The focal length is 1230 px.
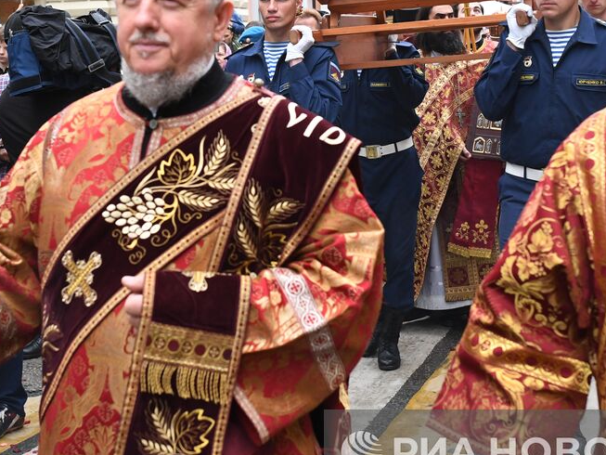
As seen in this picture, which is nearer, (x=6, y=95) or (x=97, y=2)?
(x=6, y=95)

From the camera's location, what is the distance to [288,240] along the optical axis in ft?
9.93

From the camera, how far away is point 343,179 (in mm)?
3034

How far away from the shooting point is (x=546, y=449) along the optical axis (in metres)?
2.61

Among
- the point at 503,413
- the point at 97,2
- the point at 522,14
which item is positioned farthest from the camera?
the point at 97,2

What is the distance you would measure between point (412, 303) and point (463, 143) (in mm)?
1381

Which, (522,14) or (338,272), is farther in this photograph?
(522,14)

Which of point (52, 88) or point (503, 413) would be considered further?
point (52, 88)

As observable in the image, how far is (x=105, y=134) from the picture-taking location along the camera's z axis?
10.2ft

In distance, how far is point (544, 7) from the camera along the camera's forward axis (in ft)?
20.7

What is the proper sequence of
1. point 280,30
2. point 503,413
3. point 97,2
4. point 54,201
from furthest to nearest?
point 97,2 > point 280,30 > point 54,201 > point 503,413

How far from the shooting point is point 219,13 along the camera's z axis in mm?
3179

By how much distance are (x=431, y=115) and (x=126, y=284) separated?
5818 mm

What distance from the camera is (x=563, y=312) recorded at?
269cm

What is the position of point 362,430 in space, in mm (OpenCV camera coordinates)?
(300, 1019, 6227)

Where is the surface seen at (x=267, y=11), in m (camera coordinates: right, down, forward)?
(-0.21, -1.29, 7.28)

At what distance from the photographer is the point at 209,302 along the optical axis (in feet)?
9.27

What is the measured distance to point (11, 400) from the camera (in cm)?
653

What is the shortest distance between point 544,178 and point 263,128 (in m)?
0.72

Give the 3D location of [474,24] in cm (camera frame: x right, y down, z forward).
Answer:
(83, -98, 585)

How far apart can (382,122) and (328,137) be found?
4465mm

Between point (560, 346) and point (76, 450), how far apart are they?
1.18m

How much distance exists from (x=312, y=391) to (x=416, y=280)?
5.40 metres
